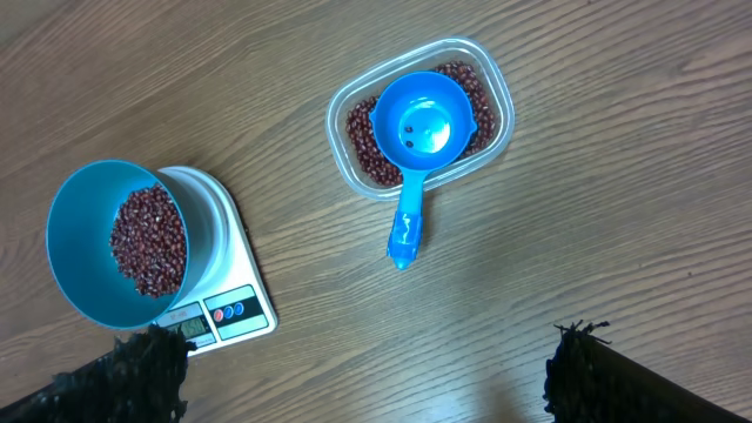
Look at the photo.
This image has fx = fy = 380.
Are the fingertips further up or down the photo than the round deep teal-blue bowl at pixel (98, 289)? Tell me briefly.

The fingertips are further down in the photo.

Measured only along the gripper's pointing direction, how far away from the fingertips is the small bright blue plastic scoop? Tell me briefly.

305 mm in the pointing direction.

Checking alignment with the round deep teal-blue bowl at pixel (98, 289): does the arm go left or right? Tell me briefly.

From what I can see, left.

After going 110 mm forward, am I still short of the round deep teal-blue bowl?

yes

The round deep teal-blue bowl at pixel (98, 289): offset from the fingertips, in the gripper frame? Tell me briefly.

Go 298 mm left, 177 mm down and 261 mm forward.

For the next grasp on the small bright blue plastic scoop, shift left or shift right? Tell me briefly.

Right for the small bright blue plastic scoop.

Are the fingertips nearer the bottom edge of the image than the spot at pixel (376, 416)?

No.

